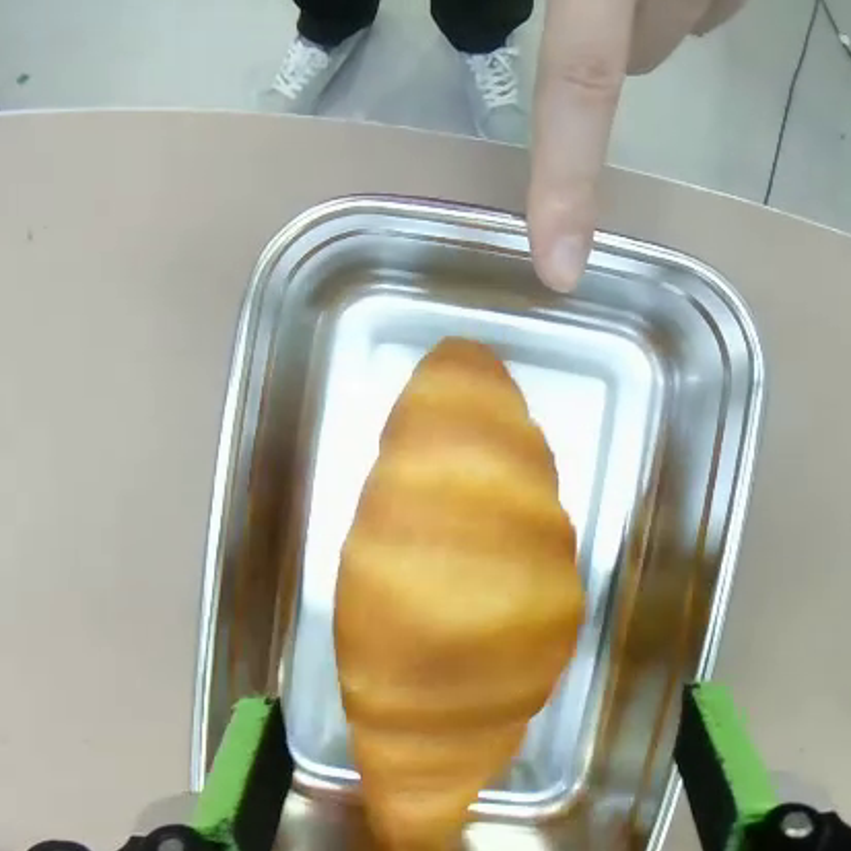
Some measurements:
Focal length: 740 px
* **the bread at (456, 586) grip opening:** 63 millimeters
